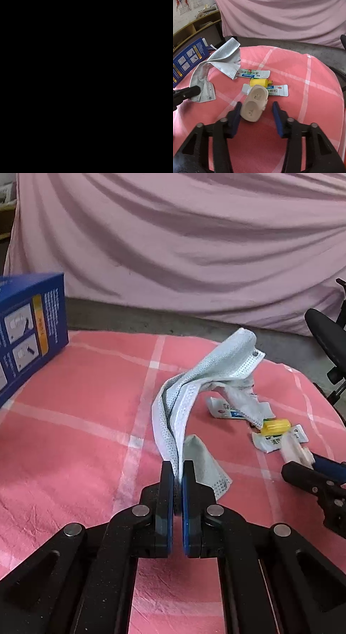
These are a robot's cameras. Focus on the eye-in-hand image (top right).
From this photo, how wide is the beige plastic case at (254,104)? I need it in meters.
0.030 meters

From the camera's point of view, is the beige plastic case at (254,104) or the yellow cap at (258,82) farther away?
the yellow cap

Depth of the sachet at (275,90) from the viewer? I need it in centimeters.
13.5 centimeters

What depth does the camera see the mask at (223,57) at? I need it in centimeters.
13.8 centimeters

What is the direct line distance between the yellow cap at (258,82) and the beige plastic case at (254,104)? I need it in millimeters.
43 millimeters

